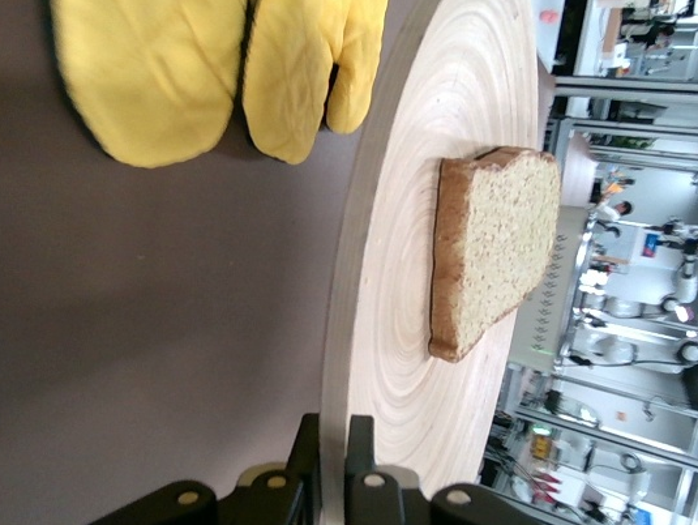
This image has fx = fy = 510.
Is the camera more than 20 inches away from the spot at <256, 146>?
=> no
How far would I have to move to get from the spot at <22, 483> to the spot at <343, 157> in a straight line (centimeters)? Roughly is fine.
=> 29
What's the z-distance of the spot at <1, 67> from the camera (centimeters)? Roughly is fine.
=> 18
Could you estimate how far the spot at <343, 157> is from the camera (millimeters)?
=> 404
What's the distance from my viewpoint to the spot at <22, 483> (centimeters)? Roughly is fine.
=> 22
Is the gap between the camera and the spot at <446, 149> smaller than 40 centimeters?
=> yes
